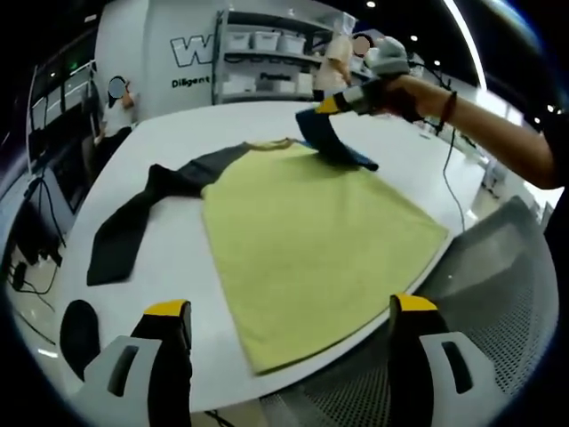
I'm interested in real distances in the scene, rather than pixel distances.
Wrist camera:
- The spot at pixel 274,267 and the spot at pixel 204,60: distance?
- 110 inches.
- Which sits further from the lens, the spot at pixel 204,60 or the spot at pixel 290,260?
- The spot at pixel 204,60.
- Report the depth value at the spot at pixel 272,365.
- 5 inches.
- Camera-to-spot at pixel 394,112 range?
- 10 inches.
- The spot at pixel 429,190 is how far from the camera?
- 15 inches.
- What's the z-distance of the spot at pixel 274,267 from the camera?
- 8 inches.
